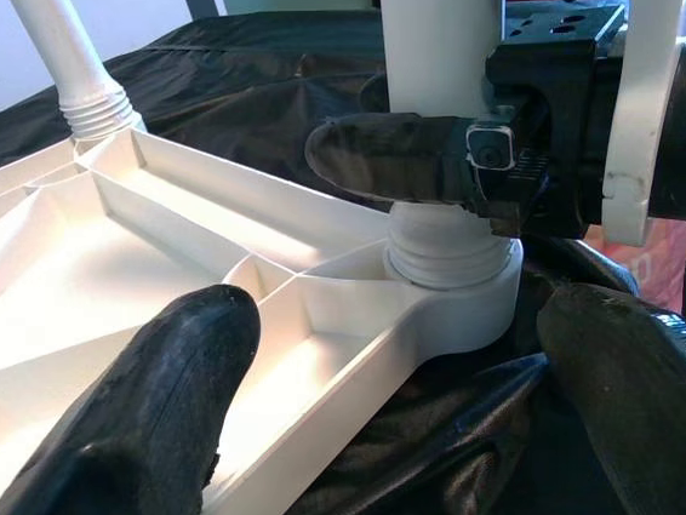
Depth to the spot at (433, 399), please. Roughly 17.2 centimetres.
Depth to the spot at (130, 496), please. Roughly 6.0 centimetres.
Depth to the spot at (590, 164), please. Roughly 12.2 centimetres.
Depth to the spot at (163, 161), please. Roughly 34.9 centimetres.
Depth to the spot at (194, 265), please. Roughly 25.6 centimetres.
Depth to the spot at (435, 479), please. Roughly 14.7 centimetres.
